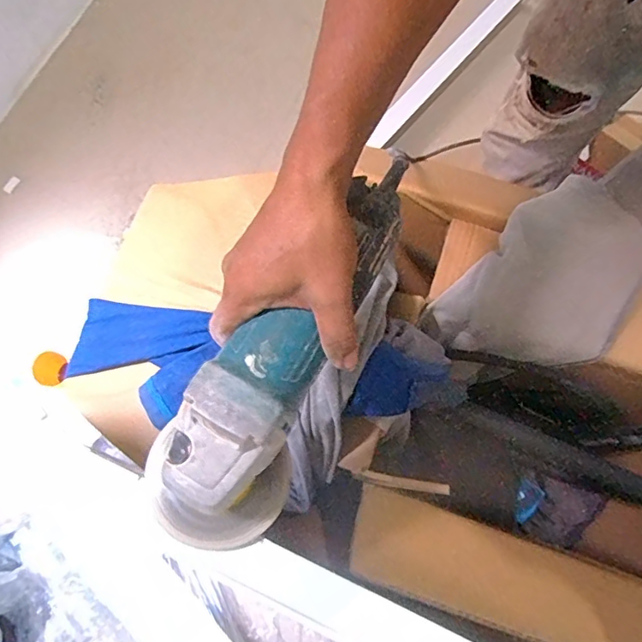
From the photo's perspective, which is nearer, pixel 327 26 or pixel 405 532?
pixel 327 26

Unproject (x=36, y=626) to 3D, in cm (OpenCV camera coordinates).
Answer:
(-46.3, 49.7, 84.8)

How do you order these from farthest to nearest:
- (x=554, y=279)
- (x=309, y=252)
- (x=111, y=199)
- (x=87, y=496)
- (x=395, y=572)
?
(x=111, y=199)
(x=87, y=496)
(x=554, y=279)
(x=395, y=572)
(x=309, y=252)

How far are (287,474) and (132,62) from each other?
3.577 ft

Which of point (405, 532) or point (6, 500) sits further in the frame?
point (6, 500)

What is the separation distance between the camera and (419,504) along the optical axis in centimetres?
53.6

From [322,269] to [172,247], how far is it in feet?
1.124

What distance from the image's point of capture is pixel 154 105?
3.610 feet

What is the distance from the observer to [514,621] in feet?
1.446

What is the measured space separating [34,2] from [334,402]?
3.479 ft

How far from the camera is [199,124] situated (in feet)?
3.602

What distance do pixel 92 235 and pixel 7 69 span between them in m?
0.381

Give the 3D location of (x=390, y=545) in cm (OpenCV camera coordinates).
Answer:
(6.4, 20.7, 47.9)

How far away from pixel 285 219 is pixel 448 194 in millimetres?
851

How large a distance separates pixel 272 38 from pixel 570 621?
59.98 inches

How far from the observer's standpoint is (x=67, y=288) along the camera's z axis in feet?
3.292

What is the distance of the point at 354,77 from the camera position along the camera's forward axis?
30.1 cm

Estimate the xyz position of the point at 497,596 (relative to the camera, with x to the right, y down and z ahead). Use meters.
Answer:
(0.157, 0.245, 0.464)

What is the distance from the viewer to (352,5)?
0.300 meters

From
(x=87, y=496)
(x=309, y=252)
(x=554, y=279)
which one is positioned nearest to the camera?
(x=309, y=252)

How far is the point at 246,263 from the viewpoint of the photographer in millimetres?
320

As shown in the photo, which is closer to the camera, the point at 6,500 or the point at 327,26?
the point at 327,26

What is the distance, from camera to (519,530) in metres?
0.845
